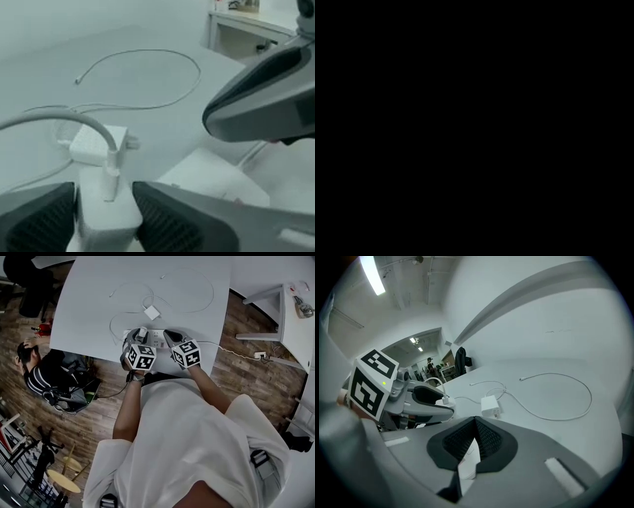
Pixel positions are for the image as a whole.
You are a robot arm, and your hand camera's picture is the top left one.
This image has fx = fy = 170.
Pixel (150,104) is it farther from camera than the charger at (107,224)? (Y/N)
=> Y
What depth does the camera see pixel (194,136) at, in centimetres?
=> around 25.6 cm
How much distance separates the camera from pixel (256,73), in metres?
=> around 0.142 m
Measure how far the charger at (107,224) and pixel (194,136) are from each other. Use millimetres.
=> around 194 mm
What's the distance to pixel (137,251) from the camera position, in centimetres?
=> around 15.0 cm
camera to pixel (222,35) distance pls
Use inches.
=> around 45.6 in
